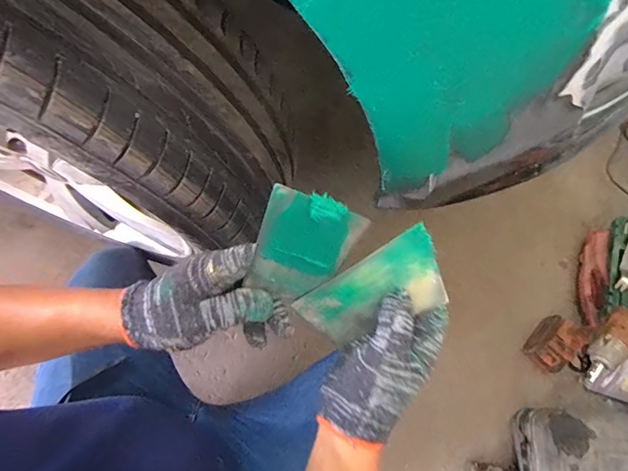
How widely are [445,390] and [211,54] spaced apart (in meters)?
0.84

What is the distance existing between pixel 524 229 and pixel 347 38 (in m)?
1.03

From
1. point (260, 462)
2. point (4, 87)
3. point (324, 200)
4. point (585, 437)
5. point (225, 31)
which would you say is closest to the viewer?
point (324, 200)

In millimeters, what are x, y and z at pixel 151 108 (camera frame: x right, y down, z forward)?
(-139, -109, 341)

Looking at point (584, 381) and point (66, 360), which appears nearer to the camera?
point (66, 360)

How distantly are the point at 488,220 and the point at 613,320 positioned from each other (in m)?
0.44

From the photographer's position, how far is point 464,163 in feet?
1.27

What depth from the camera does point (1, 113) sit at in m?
0.31

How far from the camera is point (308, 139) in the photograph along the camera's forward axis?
983 mm

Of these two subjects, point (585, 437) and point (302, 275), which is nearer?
point (302, 275)

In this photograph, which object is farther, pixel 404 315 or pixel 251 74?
pixel 251 74

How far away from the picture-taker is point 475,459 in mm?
833

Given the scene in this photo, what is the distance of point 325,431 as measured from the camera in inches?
12.86

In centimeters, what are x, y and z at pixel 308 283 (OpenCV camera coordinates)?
(-0.4, 4.0, 33.6)

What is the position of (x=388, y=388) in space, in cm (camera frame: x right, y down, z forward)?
(5.5, 11.3, 29.4)

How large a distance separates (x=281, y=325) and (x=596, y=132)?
1.510 ft

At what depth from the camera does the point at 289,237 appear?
0.28 meters

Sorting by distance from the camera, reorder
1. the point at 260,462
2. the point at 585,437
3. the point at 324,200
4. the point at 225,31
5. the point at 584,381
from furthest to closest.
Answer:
the point at 584,381 → the point at 585,437 → the point at 260,462 → the point at 225,31 → the point at 324,200

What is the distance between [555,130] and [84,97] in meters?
0.42

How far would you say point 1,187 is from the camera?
2.180ft

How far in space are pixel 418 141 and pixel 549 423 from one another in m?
0.74

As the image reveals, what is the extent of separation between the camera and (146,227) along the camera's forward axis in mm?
597

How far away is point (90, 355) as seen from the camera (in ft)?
1.87
